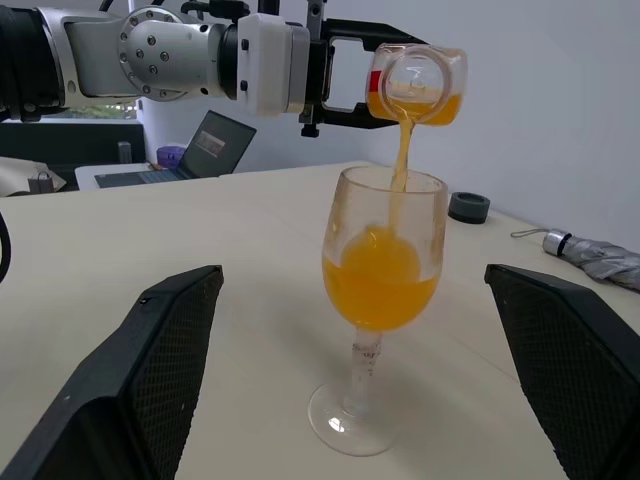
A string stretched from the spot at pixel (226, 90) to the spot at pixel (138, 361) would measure 255 mm.
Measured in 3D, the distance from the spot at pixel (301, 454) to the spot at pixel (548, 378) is 219 mm.
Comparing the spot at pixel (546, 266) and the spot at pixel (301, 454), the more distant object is the spot at pixel (546, 266).
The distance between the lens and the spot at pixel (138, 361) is 61 mm.
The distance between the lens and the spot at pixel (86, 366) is 61 mm.
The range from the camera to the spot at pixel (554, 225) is 662 mm.
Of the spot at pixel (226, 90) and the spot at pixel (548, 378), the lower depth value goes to the spot at pixel (548, 378).
